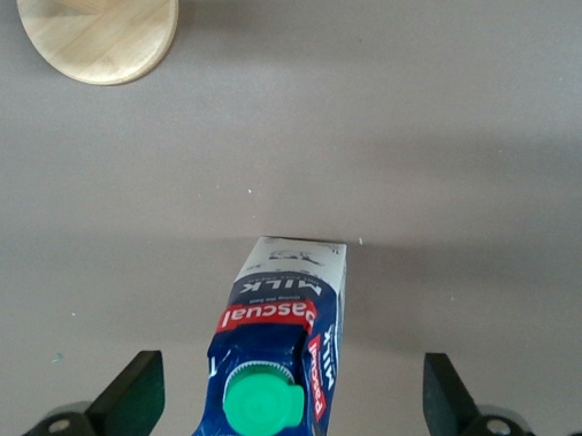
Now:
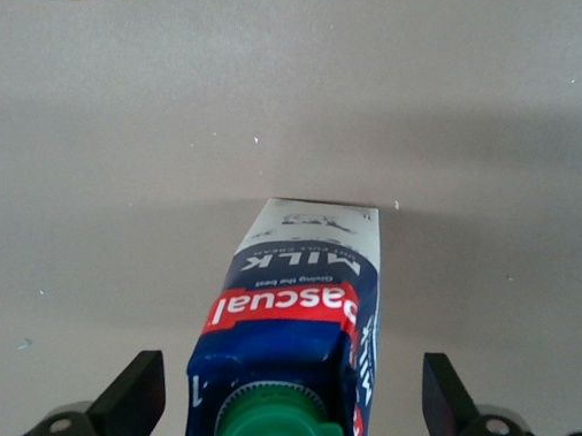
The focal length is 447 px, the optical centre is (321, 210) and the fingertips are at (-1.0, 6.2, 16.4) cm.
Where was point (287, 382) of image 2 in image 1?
[269, 361]
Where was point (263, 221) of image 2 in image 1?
[256, 255]
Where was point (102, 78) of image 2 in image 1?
[129, 143]
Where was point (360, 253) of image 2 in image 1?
[323, 280]
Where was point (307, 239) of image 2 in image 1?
[286, 271]
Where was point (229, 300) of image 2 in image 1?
[232, 312]
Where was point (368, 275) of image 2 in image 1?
[328, 295]
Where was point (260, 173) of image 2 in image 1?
[253, 217]
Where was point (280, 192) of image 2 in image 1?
[268, 232]
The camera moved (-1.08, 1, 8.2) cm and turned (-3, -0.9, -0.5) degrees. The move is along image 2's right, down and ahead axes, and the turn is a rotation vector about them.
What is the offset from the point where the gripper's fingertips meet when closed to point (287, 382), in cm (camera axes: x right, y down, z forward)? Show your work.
Same point in image 1: (269, 361)
Lens distortion: small
Without the rotation = (269, 361) rotated by (3, 0.9, 0.5) degrees = (276, 335)
Shift in y = 335 - 382 = -47 px
Pixels from centre = 335 - 210 = 125 px
Depth = (focal length * move down - pixels from centre * move ahead) / shift = (447 * 1 - 125 * 8.2) / (-47) = (447 - 1025) / (-47) = -578 / (-47) = 12.3 cm
Right of the camera = (x - centre x) * depth / focal length = (287 - 321) * 12.3 / 447 = -0.9 cm
Down from the camera = (y - centre y) * depth / focal length = (382 - 210) * 12.3 / 447 = 4.7 cm
From the fingertips = (right, down, depth) - fingertips = (-0.9, 4.7, 12.3) - (-1.0, 6.2, 16.4) = (0.1, -1.5, -4.1) cm
Between the fingers? no
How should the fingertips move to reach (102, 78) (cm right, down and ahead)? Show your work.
Same point in image 1: (129, 143)
Lens distortion: small
Without the rotation = (129, 143) rotated by (3, 0.9, 0.5) degrees = (136, 118)
Shift in y = 118 - 78 = 40 px
Pixels from centre = 118 - 210 = -92 px
Depth = (focal length * move down - pixels from centre * move ahead) / shift = (447 * 1 - (-92) * 8.2) / 40 = (447 - (-754.4)) / 40 = 1201.4 / 40 = 30.0 cm
Right of the camera = (x - centre x) * depth / focal length = (102 - 321) * 30.0 / 447 = -14.7 cm
Down from the camera = (y - centre y) * depth / focal length = (78 - 210) * 30.0 / 447 = -8.9 cm
From the fingertips = (right, down, depth) - fingertips = (-14.7, -8.9, 30.0) - (-1.0, 6.2, 16.4) = (-13.7, -15.1, 13.6) cm
Between the fingers? no
